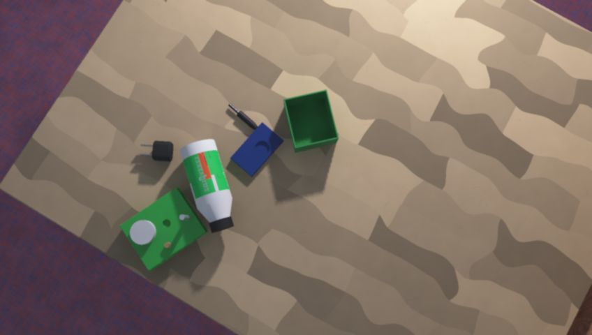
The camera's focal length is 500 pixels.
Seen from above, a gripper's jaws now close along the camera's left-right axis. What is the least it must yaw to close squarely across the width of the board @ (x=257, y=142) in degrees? 40 degrees.
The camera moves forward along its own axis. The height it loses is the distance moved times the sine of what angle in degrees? 83 degrees.
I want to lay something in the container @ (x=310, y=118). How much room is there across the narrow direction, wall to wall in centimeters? 5.5cm.
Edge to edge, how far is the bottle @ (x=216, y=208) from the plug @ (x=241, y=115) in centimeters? 4.8cm.
